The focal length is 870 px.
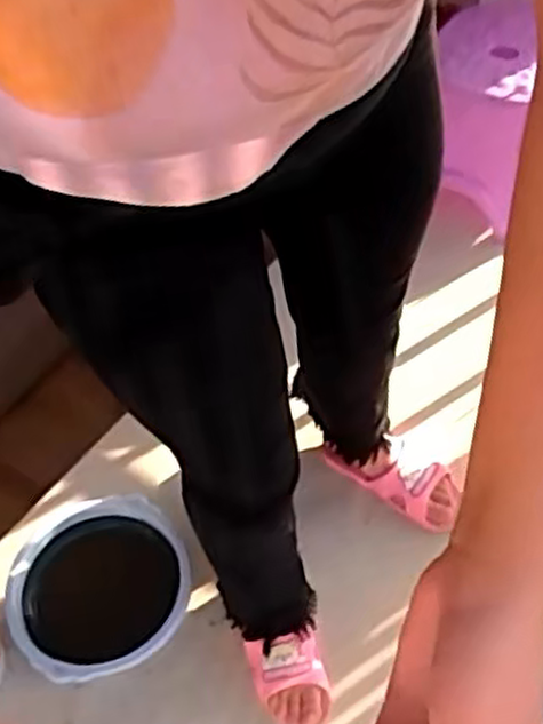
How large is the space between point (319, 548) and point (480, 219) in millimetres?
613

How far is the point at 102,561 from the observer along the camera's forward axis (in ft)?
3.715

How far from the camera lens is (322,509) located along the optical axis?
4.285 feet

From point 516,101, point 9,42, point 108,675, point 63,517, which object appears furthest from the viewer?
point 516,101

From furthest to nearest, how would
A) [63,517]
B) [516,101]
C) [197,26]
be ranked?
1. [516,101]
2. [63,517]
3. [197,26]

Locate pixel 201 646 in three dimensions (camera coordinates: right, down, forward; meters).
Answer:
(-0.091, 0.372, 1.116)

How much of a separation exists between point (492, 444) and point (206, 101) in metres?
0.166

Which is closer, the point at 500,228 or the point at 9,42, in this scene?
the point at 9,42

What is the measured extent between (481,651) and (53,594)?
923 millimetres

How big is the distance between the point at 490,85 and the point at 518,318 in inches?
45.38

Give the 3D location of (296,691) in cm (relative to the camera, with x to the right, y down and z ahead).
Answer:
(3.1, 40.7, 104.7)

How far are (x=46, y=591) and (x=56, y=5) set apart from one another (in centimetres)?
96.5

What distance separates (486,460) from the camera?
0.332 meters

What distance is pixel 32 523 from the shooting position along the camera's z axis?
118.9 cm

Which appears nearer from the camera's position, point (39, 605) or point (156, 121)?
point (156, 121)

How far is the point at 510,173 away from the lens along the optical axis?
4.711 ft

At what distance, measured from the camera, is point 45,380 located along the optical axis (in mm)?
2047

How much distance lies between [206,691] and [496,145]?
938 mm

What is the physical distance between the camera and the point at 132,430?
4.293 feet

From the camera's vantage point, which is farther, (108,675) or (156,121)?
(108,675)

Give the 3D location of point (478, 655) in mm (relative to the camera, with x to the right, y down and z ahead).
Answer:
(72, 102, 293)

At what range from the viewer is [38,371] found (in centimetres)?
206.8

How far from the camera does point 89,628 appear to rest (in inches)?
42.89
